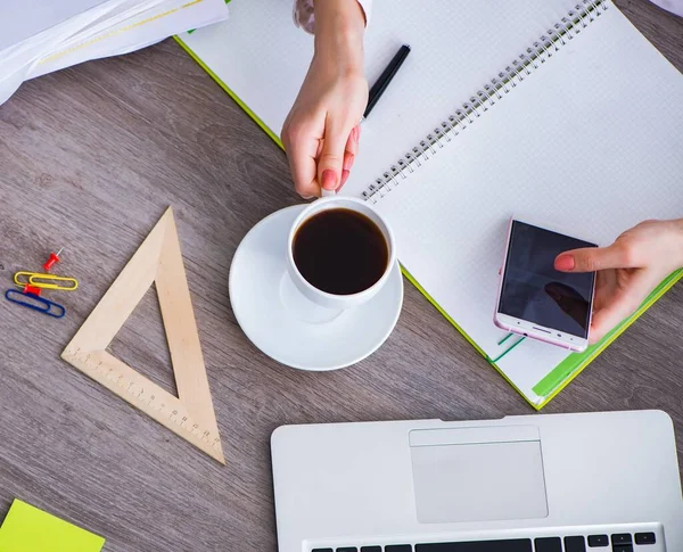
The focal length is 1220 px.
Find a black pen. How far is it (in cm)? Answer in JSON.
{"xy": [386, 79], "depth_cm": 103.9}
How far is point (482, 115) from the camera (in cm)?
105.0
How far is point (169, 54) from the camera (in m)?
1.027
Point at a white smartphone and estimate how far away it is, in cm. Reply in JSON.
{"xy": [543, 287], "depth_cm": 100.9}
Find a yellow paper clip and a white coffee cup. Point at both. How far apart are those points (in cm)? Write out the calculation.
Yellow paper clip: pixel (46, 281), depth ≈ 99.0 cm
White coffee cup: pixel (309, 293), depth ≈ 91.8 cm
Gap across the image ≈ 21.6 cm
Depth gap = 99.0 − 91.8 = 7.2 cm
Distance = √(gap across the image² + depth gap²) = √(21.6² + 7.2²) = 22.8 cm
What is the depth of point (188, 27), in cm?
101.6
